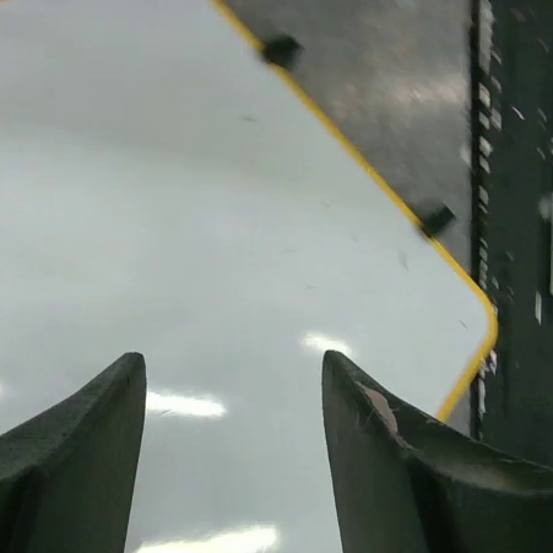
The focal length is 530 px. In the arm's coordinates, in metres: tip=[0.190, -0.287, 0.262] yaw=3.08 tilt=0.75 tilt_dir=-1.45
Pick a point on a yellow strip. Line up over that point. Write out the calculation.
Yellow strip: at (456, 395)
Spot straight below the gripper: (278, 291)
Offset right in the image ≈ 0.105 m
Offset up in the image ≈ -0.067 m
Image right, in the arm's axes = (cos(yaw), sin(yaw)) = (cos(3.08), sin(3.08)) = (-0.998, 0.062)
Image up, in the arm's axes = (-sin(yaw), cos(yaw)) = (-0.062, -0.998)
Move = offset right * image right + offset up * image up = 0.105 * (-0.998, 0.062) + (-0.067) * (-0.062, -0.998) = (-0.101, 0.073) m
Goal = tip + move = (0.190, -0.287) + (-0.101, 0.073) = (0.089, -0.214) m
Distance to move = sqrt((-0.101)^2 + 0.073^2) = 0.125 m
Lined up before moving (within 0.02 m)? 0.125 >= 0.02, so no
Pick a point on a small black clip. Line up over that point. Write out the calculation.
Small black clip: at (282, 48)
Spot straight below the gripper: (278, 291)
Offset right in the image ≈ -0.005 m
Offset up in the image ≈ 0.153 m
Image right, in the arm's axes = (cos(yaw), sin(yaw)) = (cos(3.08), sin(3.08)) = (-0.998, 0.062)
Image up, in the arm's axes = (-sin(yaw), cos(yaw)) = (-0.062, -0.998)
Move = offset right * image right + offset up * image up = -0.005 * (-0.998, 0.062) + 0.153 * (-0.062, -0.998) = (-0.004, -0.153) m
Goal = tip + move = (0.190, -0.287) + (-0.004, -0.153) = (0.186, -0.440) m
Distance to move = sqrt((-0.004)^2 + (-0.153)^2) = 0.153 m
Lined up before moving (within 0.02 m)? 0.153 >= 0.02, so no
